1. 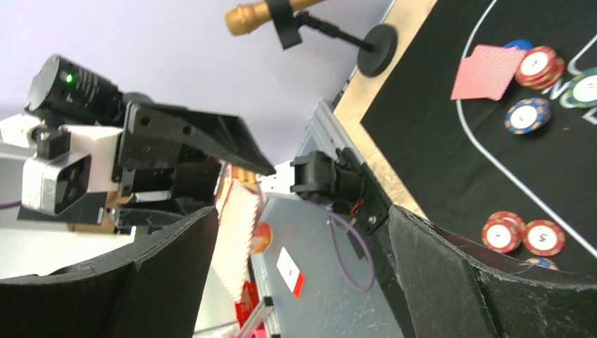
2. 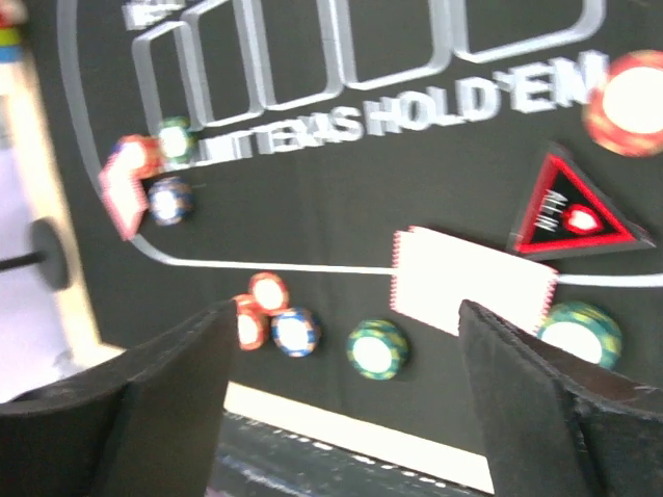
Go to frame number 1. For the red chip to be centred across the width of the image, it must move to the left.
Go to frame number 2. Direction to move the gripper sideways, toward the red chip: right.
